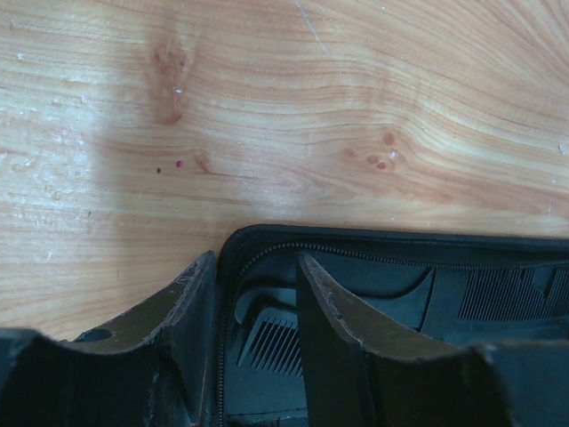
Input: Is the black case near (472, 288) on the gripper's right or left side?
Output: right
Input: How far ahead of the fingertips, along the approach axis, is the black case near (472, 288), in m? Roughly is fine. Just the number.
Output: 0.01
